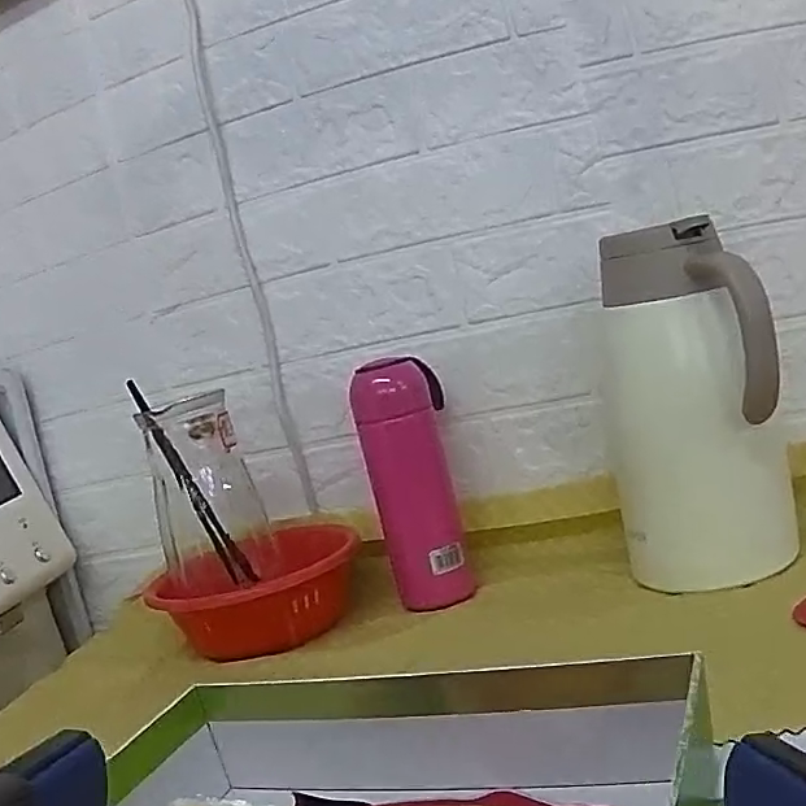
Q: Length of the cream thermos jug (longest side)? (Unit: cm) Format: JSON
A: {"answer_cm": 25.9}
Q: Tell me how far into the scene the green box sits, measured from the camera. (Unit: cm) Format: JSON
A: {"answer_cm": 44.0}
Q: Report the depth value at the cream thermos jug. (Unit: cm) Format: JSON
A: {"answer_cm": 64.8}
